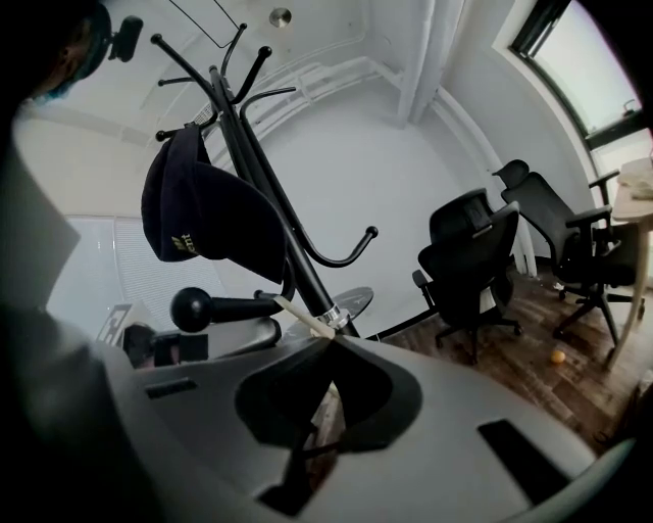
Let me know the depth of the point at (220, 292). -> 64.3 in
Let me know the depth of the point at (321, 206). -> 62.6 in
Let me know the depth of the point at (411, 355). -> 2.7 in
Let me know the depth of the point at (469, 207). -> 17.5 in
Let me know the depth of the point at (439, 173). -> 50.3 in
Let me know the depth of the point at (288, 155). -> 64.7 in
